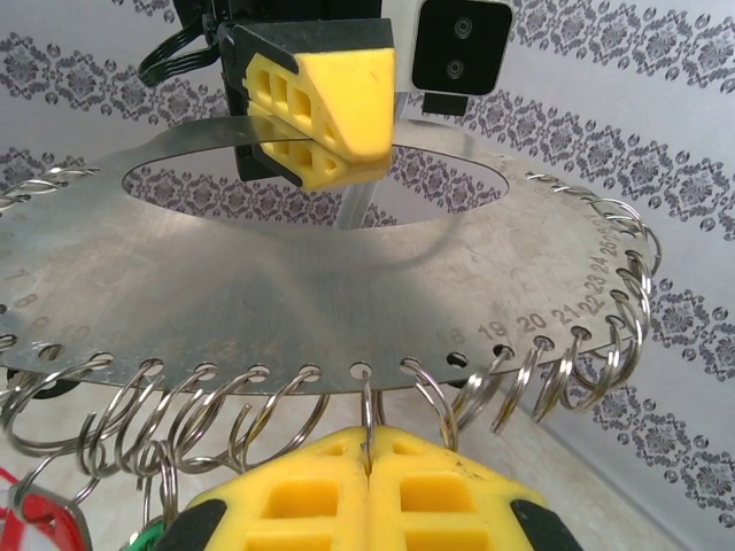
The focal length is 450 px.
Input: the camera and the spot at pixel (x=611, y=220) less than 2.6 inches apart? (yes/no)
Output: No.
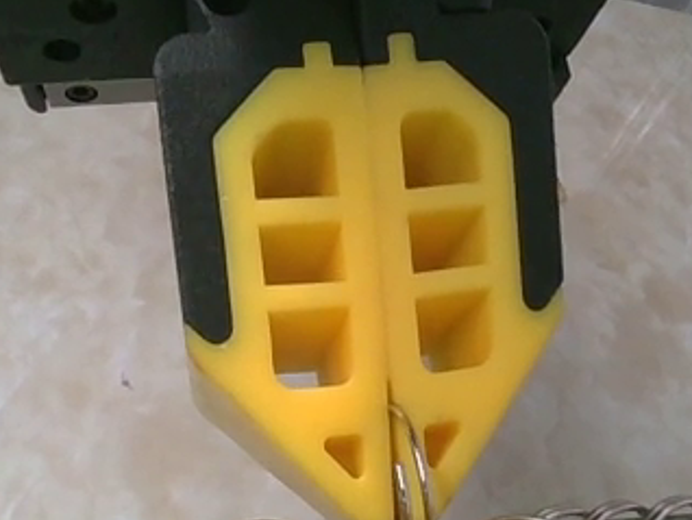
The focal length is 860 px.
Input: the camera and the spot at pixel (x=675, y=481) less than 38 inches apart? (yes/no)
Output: Yes.
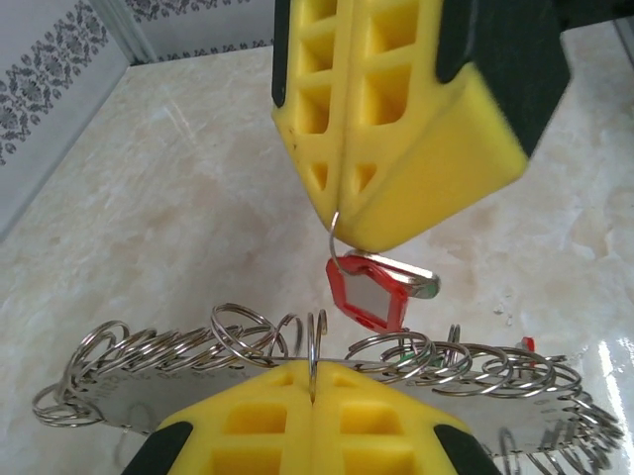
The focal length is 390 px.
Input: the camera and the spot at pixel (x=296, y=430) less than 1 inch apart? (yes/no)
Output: No.
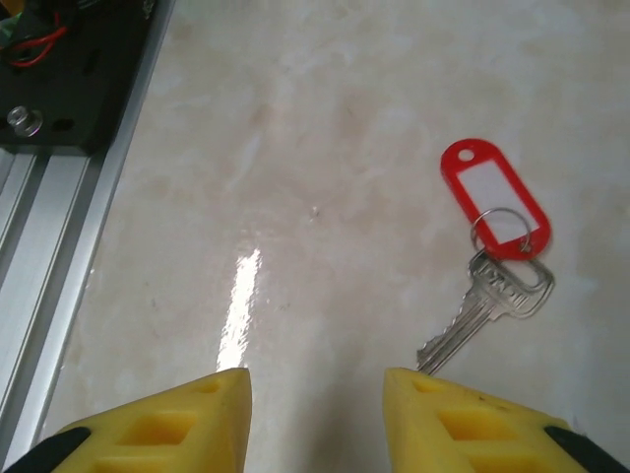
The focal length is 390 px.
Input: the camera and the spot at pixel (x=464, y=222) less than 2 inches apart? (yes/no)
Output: No.
